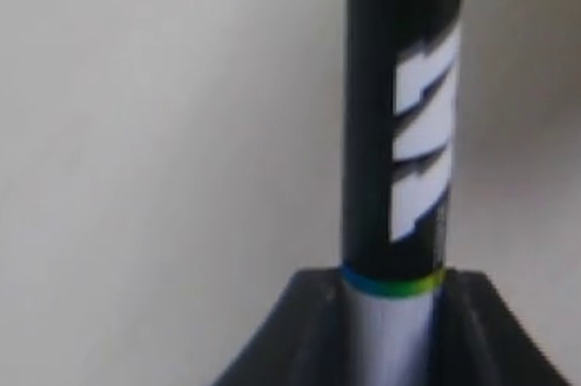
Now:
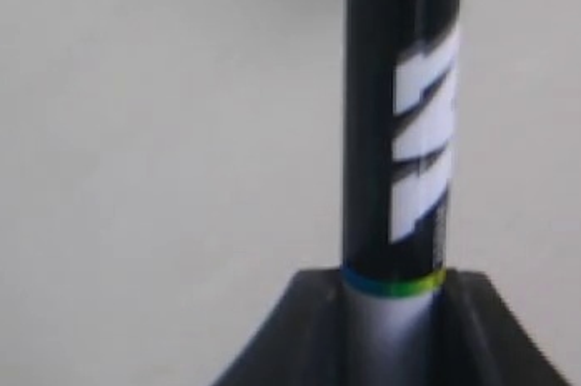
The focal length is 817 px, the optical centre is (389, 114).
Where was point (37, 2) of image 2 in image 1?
[61, 279]
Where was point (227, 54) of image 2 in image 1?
hidden
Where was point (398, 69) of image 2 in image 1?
moved
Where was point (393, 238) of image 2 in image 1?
moved
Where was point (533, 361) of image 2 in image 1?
on the gripper
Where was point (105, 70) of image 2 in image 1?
[146, 365]
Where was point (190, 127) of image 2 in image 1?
out of view
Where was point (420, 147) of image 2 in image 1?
moved
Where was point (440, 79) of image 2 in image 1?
moved
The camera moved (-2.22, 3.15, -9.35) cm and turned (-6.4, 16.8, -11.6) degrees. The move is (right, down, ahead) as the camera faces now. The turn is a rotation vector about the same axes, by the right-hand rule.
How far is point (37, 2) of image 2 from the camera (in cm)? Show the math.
Same point in image 1: (61, 279)
Lens distortion: small
Corrected for the turn = (61, 279) rotated by (6.4, -16.8, 11.6) degrees = (-280, 100)
Disparity in x = -280 - 37 = -317 px
Pixels from centre = -280 - 389 = -669 px
Depth = (focal length * move right - pixels from centre * move ahead) / disparity = (817 * (-2.22) - (-669) * (-9.35)) / (-317) = (-1813.74 - 6255.15) / (-317) = -8068.89 / (-317) = 25.5 cm
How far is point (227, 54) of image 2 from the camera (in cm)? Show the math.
Same point in image 1: hidden, so can't triangulate
Depth ≈ 24.4 cm
